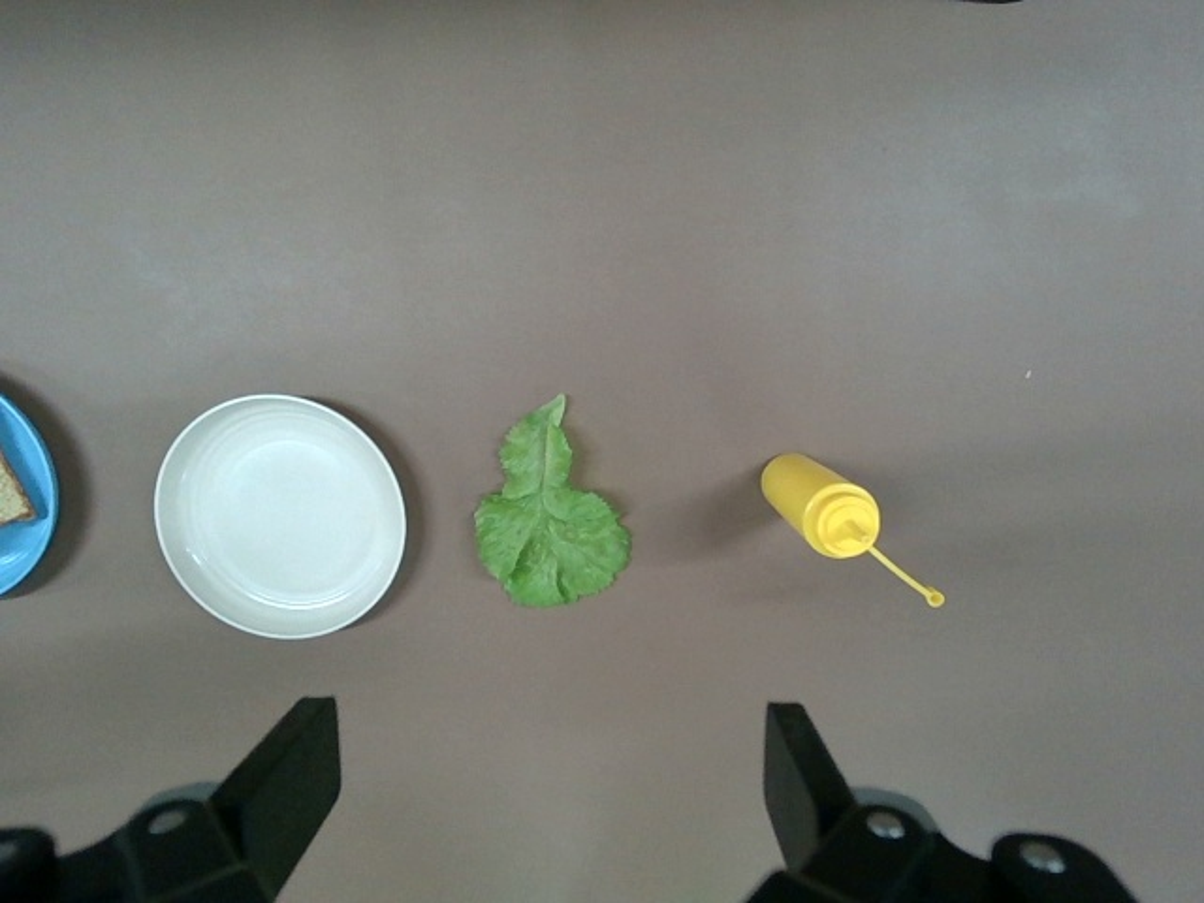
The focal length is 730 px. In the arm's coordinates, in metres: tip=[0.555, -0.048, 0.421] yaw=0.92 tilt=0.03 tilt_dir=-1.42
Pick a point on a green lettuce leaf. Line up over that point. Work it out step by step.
Green lettuce leaf: at (554, 544)
Spot straight below the gripper: (598, 456)
Gap right in the picture: about -0.036 m
Gap up in the picture: about -0.069 m
Picture right, in the arm's axes = (cos(yaw), sin(yaw)) = (cos(0.92), sin(0.92)) = (0.606, 0.796)
Picture up, in the arm's axes = (-sin(yaw), cos(yaw)) = (-0.796, 0.606)
Move = gap right * picture right + gap up * picture up = -0.036 * (0.606, 0.796) + (-0.069) * (-0.796, 0.606) = (0.033, -0.070) m
Goal = tip + move = (0.555, -0.048) + (0.033, -0.070) = (0.588, -0.118) m
Distance to move = sqrt(0.033^2 + (-0.070)^2) = 0.077 m
Lined up to begin with (within 0.02 m)? 0.077 >= 0.02, so no
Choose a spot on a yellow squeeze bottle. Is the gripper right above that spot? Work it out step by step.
Yellow squeeze bottle: at (830, 508)
Spot straight below the gripper: (598, 456)
Gap right in the picture: about 0.142 m
Gap up in the picture: about -0.012 m
Picture right, in the arm's axes = (cos(yaw), sin(yaw)) = (cos(0.92), sin(0.92)) = (0.606, 0.796)
Picture up, in the arm's axes = (-sin(yaw), cos(yaw)) = (-0.796, 0.606)
Move = gap right * picture right + gap up * picture up = 0.142 * (0.606, 0.796) + (-0.012) * (-0.796, 0.606) = (0.096, 0.106) m
Goal = tip + move = (0.555, -0.048) + (0.096, 0.106) = (0.651, 0.058) m
Distance to move = sqrt(0.096^2 + 0.106^2) = 0.143 m
Lined up (within 0.02 m)? 0.143 >= 0.02, so no
